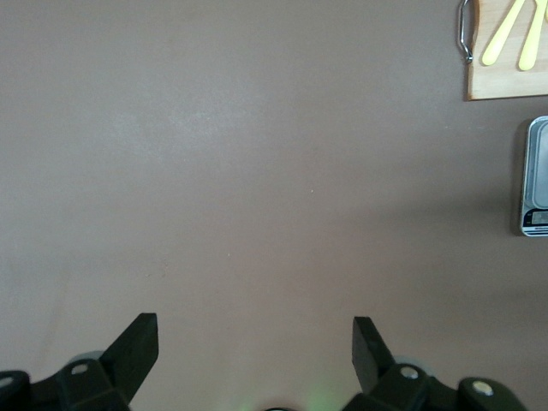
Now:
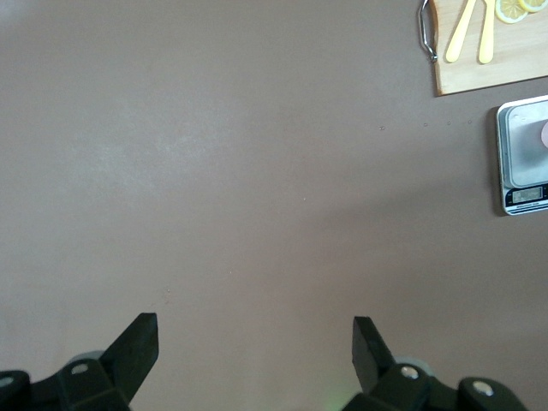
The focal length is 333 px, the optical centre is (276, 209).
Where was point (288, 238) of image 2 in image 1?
[291, 228]
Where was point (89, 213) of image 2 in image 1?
[98, 178]
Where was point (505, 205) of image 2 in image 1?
[523, 224]
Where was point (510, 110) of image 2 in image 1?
[544, 124]
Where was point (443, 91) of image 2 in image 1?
[474, 95]
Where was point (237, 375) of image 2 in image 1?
[224, 356]
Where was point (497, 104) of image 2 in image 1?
[531, 116]
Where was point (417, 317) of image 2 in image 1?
[412, 326]
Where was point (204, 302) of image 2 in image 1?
[199, 280]
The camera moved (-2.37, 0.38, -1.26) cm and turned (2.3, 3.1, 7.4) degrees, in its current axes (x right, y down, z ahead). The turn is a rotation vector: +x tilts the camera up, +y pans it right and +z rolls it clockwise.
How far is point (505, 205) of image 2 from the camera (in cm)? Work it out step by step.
Match in image 1: (523, 224)
Lens distortion: small
With the camera's turn undone = (523, 224) rotated by (-2.3, -3.1, -7.4) degrees = (497, 207)
Disparity in x = 497 − 505 = -8 px, too small to triangulate
Depth ≈ 60.6 cm
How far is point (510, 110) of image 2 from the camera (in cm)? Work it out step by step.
Match in image 1: (544, 124)
Lens distortion: small
With the camera's turn undone = (544, 124) rotated by (-2.3, -3.1, -7.4) degrees = (501, 110)
Disparity in x = 501 − 510 = -9 px, too small to triangulate
Depth ≈ 56.3 cm
